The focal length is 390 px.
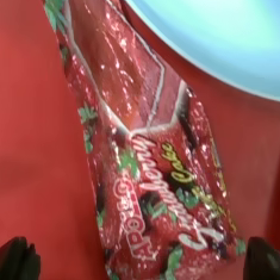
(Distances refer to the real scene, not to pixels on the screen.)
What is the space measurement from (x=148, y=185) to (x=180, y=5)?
0.218 feet

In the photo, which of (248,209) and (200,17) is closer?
(200,17)

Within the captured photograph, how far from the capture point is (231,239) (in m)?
0.16

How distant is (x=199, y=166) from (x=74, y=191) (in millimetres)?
49

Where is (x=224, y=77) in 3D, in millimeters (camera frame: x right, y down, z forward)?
(29, -21, 130)

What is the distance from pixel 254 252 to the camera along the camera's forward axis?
3.51 inches

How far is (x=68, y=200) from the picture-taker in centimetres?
14.9

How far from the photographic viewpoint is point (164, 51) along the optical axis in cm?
14.3

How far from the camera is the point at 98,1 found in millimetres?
132

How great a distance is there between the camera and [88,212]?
0.496 ft

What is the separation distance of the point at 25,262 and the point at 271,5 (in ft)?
0.40

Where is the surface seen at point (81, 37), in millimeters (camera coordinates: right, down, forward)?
(-20, -36, 133)

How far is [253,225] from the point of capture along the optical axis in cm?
16.3

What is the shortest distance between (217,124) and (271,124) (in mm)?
23

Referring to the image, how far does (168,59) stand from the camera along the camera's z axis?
14.4 cm

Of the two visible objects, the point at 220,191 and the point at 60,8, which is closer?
the point at 60,8
